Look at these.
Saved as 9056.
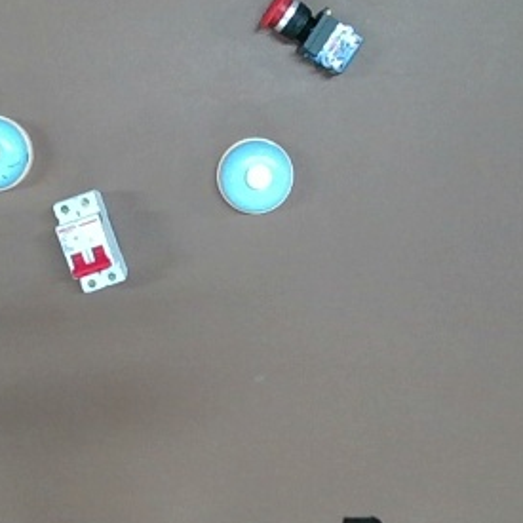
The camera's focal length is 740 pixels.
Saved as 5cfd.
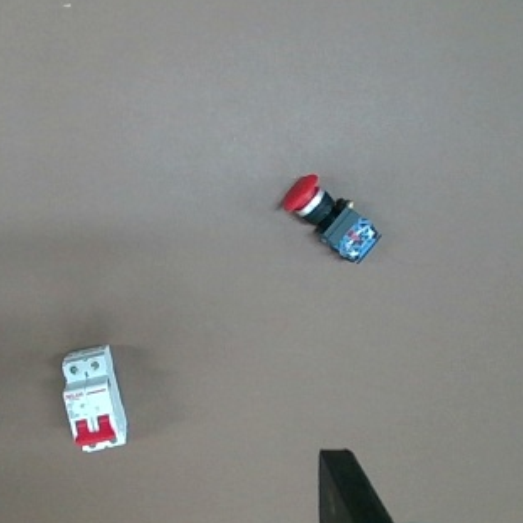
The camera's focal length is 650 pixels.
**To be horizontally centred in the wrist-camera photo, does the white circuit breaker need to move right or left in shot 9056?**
right

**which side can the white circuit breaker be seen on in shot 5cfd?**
left

